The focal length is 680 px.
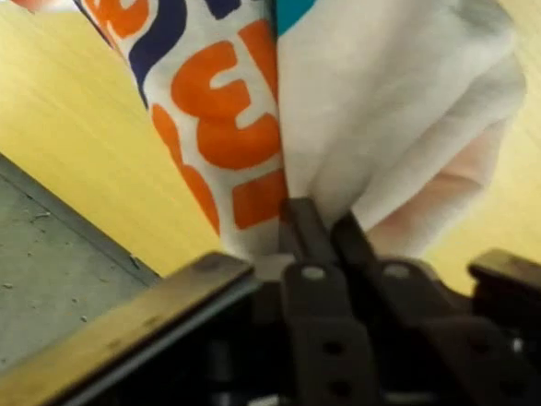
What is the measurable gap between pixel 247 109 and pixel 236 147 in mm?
10

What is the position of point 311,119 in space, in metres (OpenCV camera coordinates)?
(0.010, -0.021, 0.167)

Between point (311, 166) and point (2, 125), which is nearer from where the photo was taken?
point (311, 166)

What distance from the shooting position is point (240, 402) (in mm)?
126

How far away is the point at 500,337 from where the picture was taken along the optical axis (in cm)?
10.3

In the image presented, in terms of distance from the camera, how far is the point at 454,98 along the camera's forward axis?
0.543ft

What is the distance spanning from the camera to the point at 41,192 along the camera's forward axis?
0.521m

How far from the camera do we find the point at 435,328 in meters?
0.105

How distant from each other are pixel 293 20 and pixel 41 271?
36.7 cm

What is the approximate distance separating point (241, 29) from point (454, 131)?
0.060 meters

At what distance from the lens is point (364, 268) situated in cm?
13.5

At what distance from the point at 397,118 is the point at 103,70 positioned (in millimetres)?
337

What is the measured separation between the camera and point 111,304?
522 millimetres

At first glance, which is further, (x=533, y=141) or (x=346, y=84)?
(x=533, y=141)

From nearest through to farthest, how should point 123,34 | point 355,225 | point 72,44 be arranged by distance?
point 355,225 → point 123,34 → point 72,44

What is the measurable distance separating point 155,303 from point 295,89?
0.247ft

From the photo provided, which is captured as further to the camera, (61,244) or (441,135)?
(61,244)

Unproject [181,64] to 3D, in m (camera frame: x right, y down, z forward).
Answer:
(-0.024, -0.037, 0.178)

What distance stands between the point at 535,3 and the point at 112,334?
37.9 centimetres

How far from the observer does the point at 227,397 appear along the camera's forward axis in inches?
4.90

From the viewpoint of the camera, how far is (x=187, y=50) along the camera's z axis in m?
0.178

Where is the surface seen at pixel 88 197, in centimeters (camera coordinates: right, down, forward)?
(-14.7, -0.4, 53.5)

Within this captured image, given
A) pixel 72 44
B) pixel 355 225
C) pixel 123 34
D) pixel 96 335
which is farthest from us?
pixel 72 44
